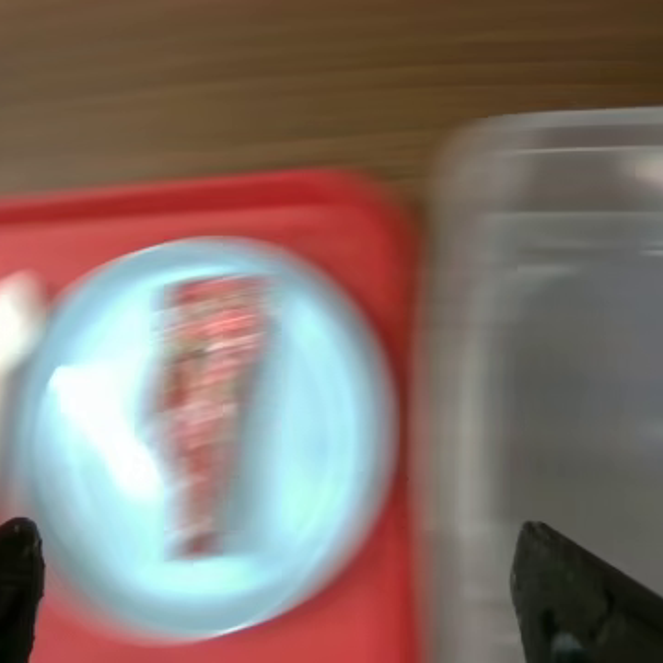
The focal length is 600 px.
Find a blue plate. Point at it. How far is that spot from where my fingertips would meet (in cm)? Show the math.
Where the fingertips would meet: pixel (275, 548), depth ≈ 9.5 cm
Blue plate: pixel (312, 472), depth ≈ 27.1 cm
Forward = object depth - fingertip depth = 27.1 - 9.5 = 17.6 cm
Right of the fingertips ≈ 1.6 cm
Down from the fingertips ≈ 3.0 cm
Total distance = √(forward² + right² + down²) = √(17.6² + 1.6² + 3.0²) = 17.9 cm
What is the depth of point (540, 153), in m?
0.29
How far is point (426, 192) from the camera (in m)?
0.30
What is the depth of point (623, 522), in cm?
24.8
